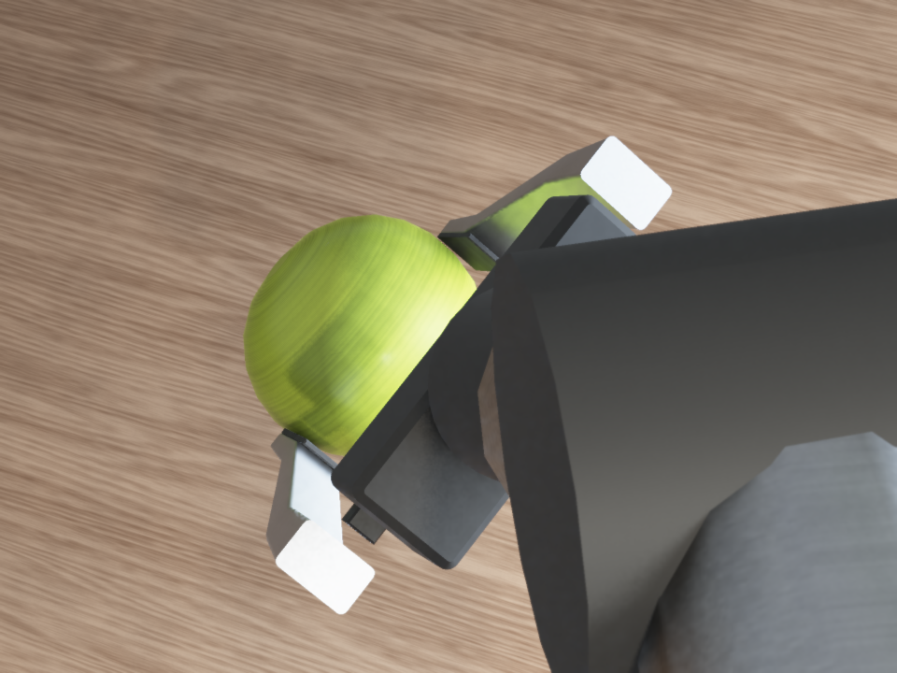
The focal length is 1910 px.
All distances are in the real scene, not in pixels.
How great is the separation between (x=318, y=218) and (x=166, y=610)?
226 millimetres

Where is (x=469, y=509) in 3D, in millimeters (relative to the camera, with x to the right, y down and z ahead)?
(5, 38, 417)

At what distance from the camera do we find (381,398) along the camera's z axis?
51.0cm

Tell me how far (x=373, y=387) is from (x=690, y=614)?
10.20 inches

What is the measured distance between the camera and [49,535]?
80.5cm

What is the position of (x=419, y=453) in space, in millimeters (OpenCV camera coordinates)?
(-6, 25, 413)

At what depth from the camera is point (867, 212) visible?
0.944 feet

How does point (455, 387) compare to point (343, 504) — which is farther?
point (343, 504)

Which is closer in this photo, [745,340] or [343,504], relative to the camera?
[745,340]

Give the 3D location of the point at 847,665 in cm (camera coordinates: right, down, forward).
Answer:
(4.9, 4.0, 23.6)

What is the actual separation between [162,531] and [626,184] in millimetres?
404

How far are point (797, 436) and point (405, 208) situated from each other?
671 mm

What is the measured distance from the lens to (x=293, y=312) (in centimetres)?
51.1

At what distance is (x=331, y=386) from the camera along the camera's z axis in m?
0.508

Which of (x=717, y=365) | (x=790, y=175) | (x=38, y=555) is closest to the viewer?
(x=717, y=365)

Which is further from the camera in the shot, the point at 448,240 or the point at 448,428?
the point at 448,240

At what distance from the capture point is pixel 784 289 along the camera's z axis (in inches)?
10.68

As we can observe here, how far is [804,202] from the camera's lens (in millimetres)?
925

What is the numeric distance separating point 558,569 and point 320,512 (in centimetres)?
20.0

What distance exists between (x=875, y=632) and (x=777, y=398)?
0.125 feet

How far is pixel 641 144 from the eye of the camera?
3.124ft

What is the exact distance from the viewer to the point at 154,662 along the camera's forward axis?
30.13 inches

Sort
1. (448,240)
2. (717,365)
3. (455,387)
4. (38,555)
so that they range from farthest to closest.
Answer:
(38,555) > (448,240) > (455,387) > (717,365)
